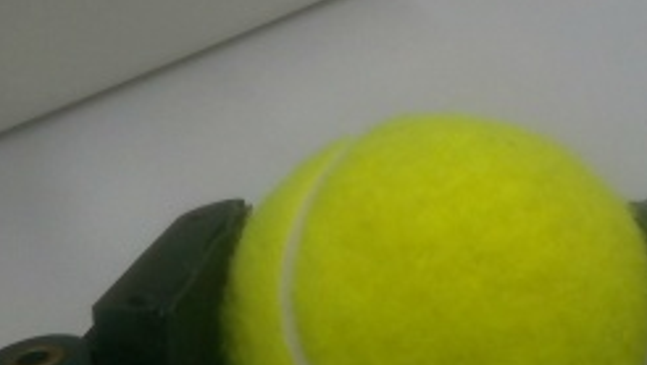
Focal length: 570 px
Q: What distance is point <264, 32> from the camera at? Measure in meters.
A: 0.309
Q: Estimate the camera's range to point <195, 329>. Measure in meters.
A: 0.074
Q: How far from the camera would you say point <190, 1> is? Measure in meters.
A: 0.279
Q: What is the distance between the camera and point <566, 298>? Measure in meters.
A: 0.065
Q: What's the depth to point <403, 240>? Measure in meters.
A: 0.070
